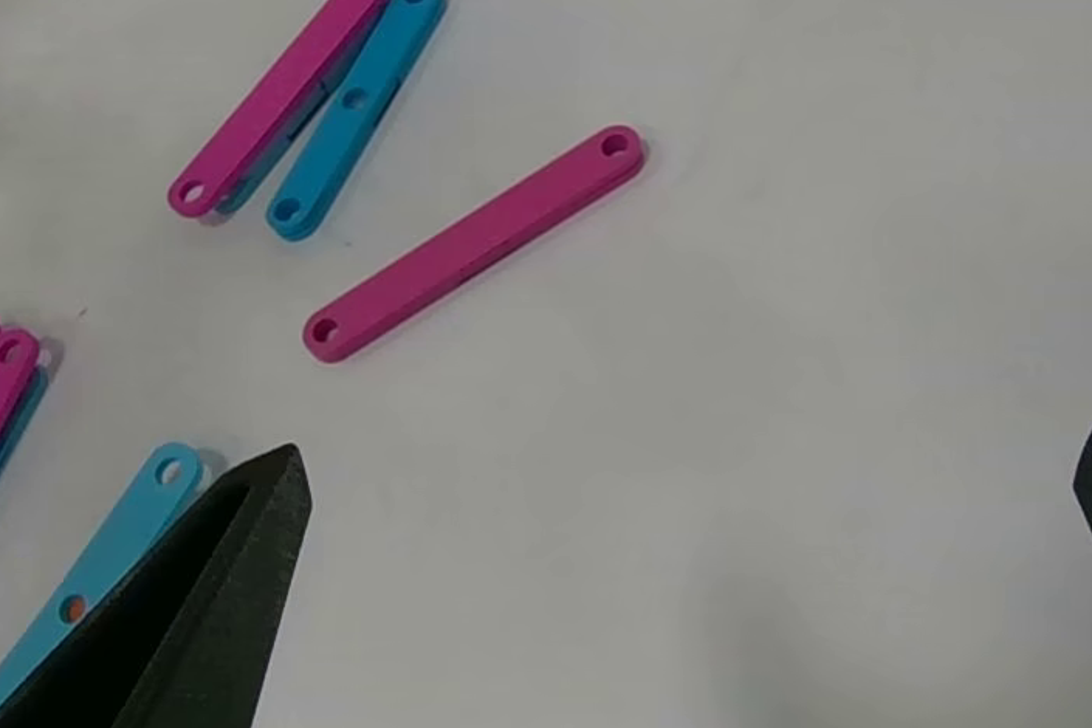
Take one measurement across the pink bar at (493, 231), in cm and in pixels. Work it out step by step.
Real size ≈ 12.8 cm
Edges: (309, 348), (641, 139)
Apparent size = √((641 - 309)² + (348 - 139)²) = 392 px
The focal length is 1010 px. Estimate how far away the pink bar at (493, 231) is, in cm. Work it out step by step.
Distance from the camera = focal length × real size / apparent size = 1010 × 12.8 / 392 = 33.0 cm
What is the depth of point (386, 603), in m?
0.293
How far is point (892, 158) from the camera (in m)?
0.313
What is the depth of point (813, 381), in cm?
29.1
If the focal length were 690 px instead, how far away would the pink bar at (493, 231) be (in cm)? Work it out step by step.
Distance from the camera = focal length × real size / apparent size = 690 × 12.8 / 392 = 22.5 cm
